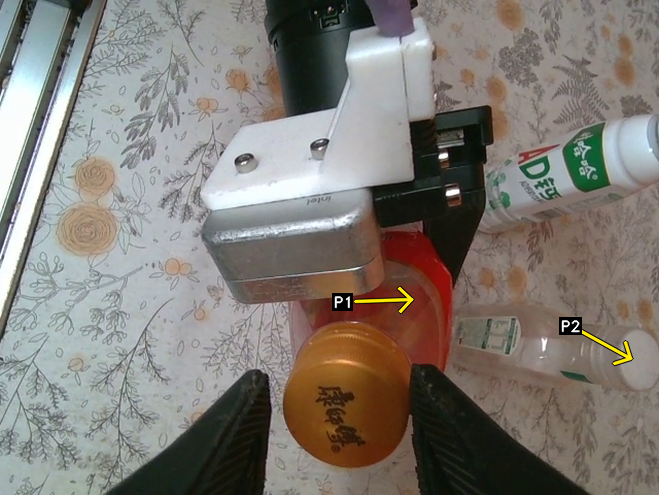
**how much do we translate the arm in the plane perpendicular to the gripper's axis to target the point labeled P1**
right by 2.4 cm, then up by 0.0 cm

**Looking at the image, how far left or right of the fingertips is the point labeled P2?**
right by 18.1 cm

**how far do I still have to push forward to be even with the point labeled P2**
11.7 cm

